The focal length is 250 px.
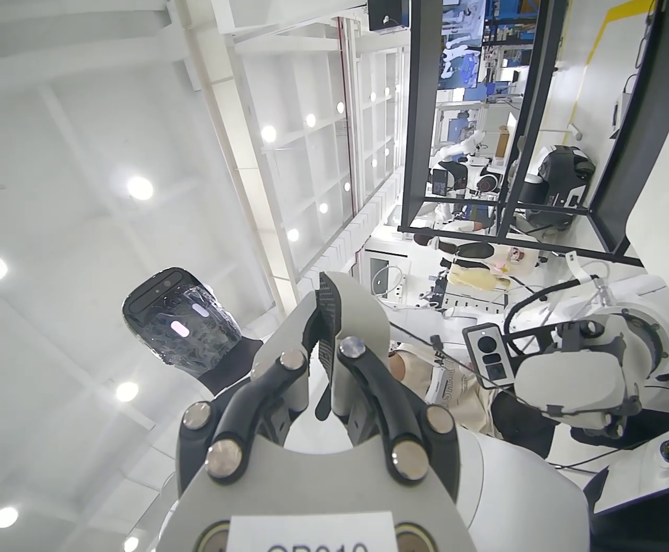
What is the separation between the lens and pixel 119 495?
261.6cm

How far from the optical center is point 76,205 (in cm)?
206.0

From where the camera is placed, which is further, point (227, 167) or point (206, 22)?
point (227, 167)

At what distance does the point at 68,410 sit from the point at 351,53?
5474 mm

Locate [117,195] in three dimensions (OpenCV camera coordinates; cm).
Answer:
(-192.0, -65.7, 223.0)

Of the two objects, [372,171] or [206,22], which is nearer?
[206,22]

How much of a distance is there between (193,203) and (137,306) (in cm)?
268.7

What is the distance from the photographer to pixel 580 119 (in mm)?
1562

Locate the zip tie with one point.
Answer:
(412, 333)

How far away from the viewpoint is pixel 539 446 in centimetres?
68.1

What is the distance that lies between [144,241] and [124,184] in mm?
551

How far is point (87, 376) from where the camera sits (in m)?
2.351

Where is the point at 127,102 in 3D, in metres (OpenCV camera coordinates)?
(-1.794, -1.489, 2.126)

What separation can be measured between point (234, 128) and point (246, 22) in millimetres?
900

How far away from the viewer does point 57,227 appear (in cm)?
199.0

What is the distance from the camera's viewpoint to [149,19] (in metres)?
2.111

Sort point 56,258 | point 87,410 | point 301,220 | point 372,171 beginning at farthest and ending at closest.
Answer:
point 372,171, point 301,220, point 87,410, point 56,258

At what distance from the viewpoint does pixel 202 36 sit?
217.5 cm
